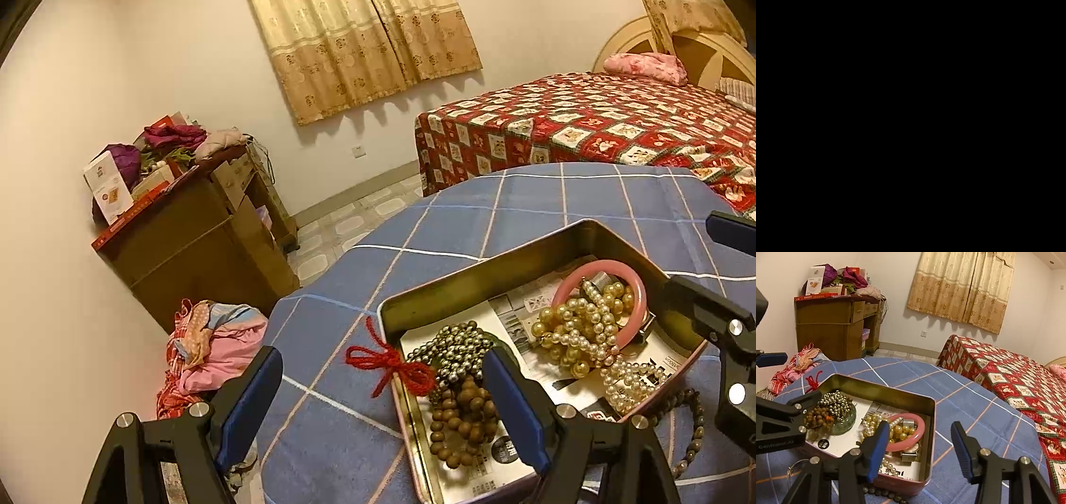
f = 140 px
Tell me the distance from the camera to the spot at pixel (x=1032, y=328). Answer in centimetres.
Roughly 181.6 cm.
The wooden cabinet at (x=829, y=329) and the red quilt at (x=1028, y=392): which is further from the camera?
The wooden cabinet.
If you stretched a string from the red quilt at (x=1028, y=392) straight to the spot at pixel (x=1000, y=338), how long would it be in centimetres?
Roughly 205.3 cm.
